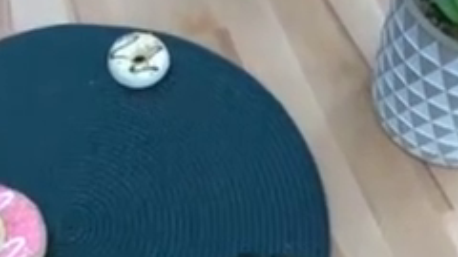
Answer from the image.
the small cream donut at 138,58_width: 50 mm
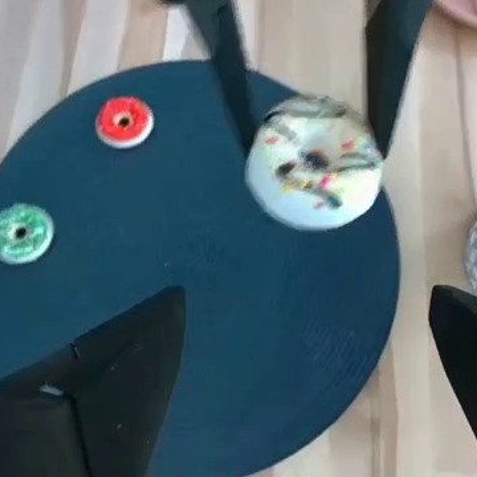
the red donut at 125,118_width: 50 mm
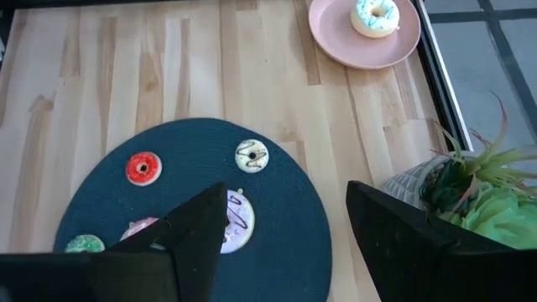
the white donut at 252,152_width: 49 mm
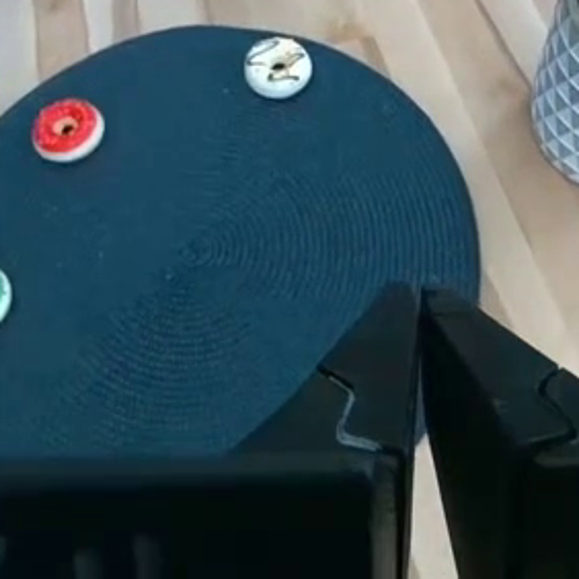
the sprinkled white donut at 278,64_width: 49 mm
